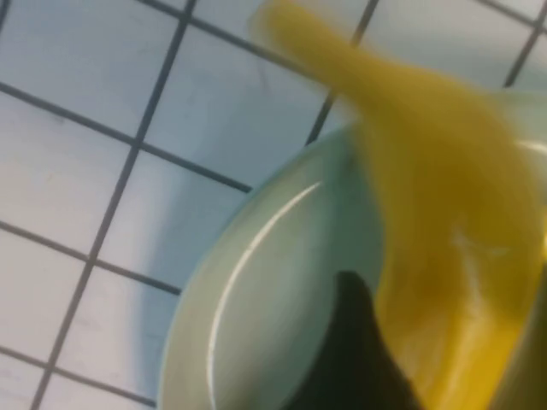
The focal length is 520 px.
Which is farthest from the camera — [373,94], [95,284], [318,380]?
[95,284]

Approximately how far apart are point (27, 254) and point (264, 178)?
7.7 centimetres

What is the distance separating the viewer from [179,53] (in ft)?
0.503

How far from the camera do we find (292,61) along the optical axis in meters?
0.154

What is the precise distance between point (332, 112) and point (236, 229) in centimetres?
4.6

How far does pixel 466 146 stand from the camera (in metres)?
0.144

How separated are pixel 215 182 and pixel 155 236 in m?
0.025

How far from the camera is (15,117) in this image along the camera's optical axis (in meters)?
0.154

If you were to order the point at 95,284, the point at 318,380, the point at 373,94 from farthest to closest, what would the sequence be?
1. the point at 95,284
2. the point at 373,94
3. the point at 318,380

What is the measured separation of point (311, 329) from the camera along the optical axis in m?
0.166

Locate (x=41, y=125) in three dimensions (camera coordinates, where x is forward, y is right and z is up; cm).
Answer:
(15.5, -6.8, 2.7)

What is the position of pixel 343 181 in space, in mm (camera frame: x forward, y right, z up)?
(154, 21, 10)

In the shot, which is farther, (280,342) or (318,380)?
(280,342)

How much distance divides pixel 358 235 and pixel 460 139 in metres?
0.040

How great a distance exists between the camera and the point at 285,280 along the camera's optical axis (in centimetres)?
16.2

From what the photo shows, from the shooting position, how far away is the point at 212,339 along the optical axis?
165 mm

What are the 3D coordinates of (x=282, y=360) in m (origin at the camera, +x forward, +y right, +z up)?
(0.169, 0.003, -0.047)

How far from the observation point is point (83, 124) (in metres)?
0.156

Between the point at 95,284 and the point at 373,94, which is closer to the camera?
the point at 373,94

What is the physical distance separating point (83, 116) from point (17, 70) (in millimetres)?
22

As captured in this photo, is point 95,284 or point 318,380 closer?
point 318,380

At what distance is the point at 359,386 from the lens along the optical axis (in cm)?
6.5
